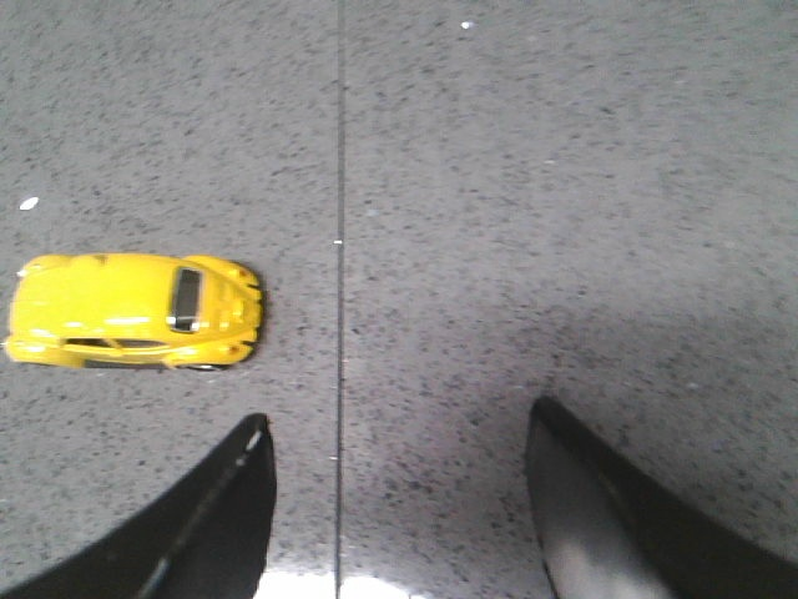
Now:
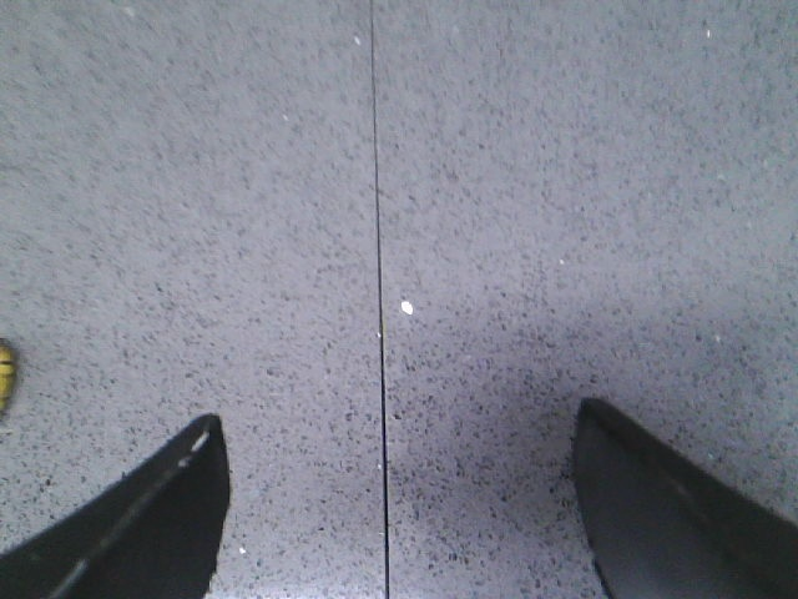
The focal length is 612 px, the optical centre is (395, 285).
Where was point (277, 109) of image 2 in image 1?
[237, 3]
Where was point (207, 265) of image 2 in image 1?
[150, 167]
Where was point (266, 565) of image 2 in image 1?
hidden
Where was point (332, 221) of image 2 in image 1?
[289, 121]
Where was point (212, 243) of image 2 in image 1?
[156, 144]
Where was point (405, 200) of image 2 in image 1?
[372, 98]
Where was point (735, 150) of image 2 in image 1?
[750, 41]
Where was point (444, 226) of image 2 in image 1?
[414, 126]
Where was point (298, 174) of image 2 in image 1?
[255, 70]
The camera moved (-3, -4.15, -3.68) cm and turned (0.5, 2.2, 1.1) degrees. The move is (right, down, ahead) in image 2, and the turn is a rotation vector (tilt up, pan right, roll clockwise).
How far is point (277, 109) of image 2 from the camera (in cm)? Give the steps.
In image 1: (237, 3)
Lens distortion: small
Corrected for the turn = (237, 3) rotated by (-0.5, -2.2, -1.1) degrees = (207, 10)
Parallax in y = 10 - 109 = -99 px
Pixels from centre = 10 - 285 = -275 px
Depth = (focal length * move down - pixels from centre * move ahead) / parallax = (612 * (-4.15) - (-275) * (-3.68)) / (-99) = (-2539.8 - 1012) / (-99) = -3551.8 / (-99) = 35.9 cm
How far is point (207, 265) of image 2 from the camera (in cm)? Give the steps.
In image 1: (150, 167)
Lens distortion: small
Corrected for the turn = (150, 167) rotated by (-0.5, -2.2, -1.1) degrees = (121, 176)
Parallax in y = 176 - 265 = -89 px
Pixels from centre = 176 - 285 = -109 px
Depth = (focal length * move down - pixels from centre * move ahead) / parallax = (612 * (-4.15) - (-109) * (-3.68)) / (-89) = (-2539.8 - 401.12) / (-89) = -2940.92 / (-89) = 33.0 cm
